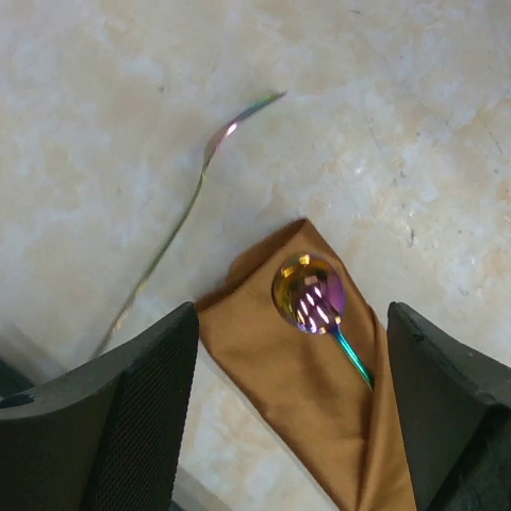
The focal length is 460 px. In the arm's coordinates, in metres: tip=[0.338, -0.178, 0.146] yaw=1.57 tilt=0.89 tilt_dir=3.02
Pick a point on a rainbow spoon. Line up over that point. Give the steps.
Rainbow spoon: pixel (309, 290)
Spot straight below the gripper: (262, 293)
Gap right in the picture ≈ 0.026 m
Gap up in the picture ≈ 0.002 m
Picture right, in the arm's axes = (cos(yaw), sin(yaw)) = (cos(1.57), sin(1.57)) = (0.001, 1.000)
Picture up, in the arm's axes = (-sin(yaw), cos(yaw)) = (-1.000, 0.001)
Move = gap right * picture right + gap up * picture up = 0.026 * (0.001, 1.000) + 0.002 * (-1.000, 0.001) = (-0.002, 0.026) m
Goal = tip + move = (0.338, -0.178) + (-0.002, 0.026) = (0.336, -0.152) m
Length of the move = sqrt((-0.002)^2 + 0.026^2) = 0.026 m
Lined up to begin with (within 0.02 m)? 0.026 >= 0.02, so no
